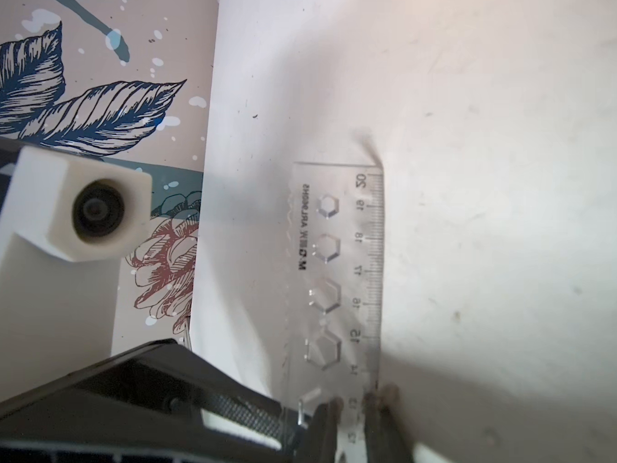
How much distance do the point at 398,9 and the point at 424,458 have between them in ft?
0.359

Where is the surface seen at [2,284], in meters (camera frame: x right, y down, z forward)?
(-0.085, 0.014, 0.099)

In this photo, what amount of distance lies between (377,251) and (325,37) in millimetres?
88

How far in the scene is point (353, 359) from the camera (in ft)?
0.287

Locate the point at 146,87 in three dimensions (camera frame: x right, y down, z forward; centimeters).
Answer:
(-24.6, -20.6, 52.3)

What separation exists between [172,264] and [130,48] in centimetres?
31.7

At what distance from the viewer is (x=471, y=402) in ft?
0.193

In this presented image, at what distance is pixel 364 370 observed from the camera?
0.086 m

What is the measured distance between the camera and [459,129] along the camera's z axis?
0.212 feet

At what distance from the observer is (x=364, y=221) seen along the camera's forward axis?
0.293 feet

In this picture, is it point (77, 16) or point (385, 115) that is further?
point (77, 16)

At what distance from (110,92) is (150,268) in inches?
10.26

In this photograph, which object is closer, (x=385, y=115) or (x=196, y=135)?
(x=385, y=115)

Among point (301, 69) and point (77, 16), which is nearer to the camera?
point (301, 69)

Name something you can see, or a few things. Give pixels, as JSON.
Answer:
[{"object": "clear ruler", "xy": [335, 257]}]

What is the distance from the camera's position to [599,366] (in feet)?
0.132

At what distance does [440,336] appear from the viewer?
6.7 centimetres

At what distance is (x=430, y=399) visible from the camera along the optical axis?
0.223 ft
